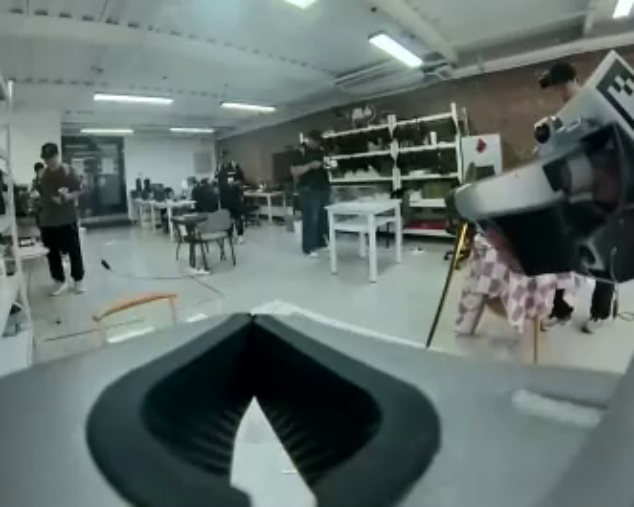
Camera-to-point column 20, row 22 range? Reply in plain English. Point column 20, row 22 sits about 1.13 metres away.
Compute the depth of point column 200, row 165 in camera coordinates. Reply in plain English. Close to 4.66 metres.
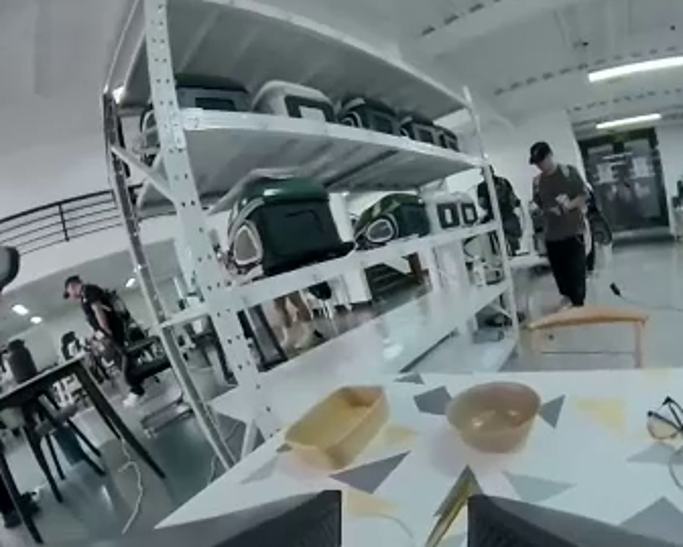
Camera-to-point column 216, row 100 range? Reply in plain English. Point column 216, row 100 sits about 0.87 metres away.
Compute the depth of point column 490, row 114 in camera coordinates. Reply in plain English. Close to 4.04 metres.
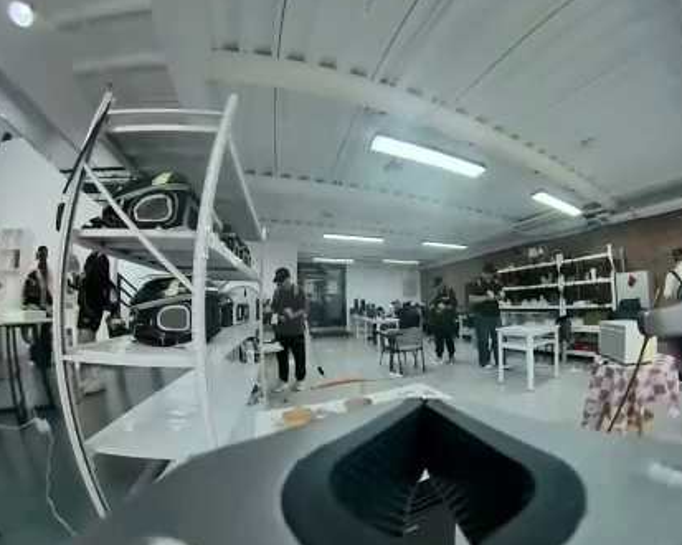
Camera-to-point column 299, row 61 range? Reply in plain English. Point column 299, row 61 sits about 1.56 metres away.
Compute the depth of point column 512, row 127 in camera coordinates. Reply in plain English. Close to 1.84 metres.
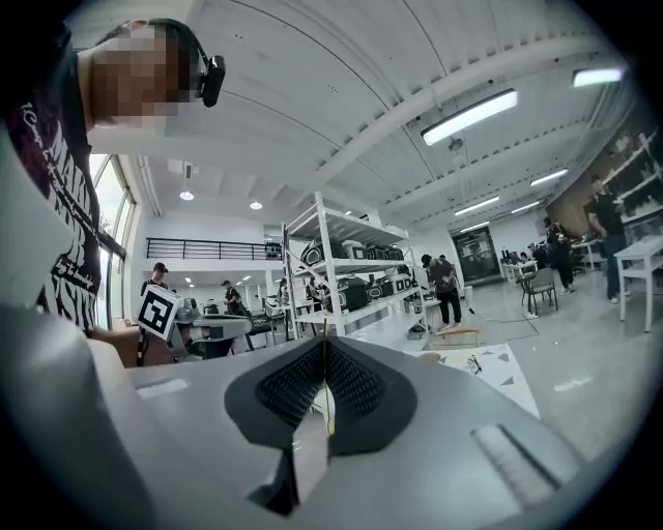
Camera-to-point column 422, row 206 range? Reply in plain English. Point column 422, row 206 sits about 3.61 metres away.
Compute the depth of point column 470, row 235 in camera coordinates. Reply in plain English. Close to 4.19 metres.
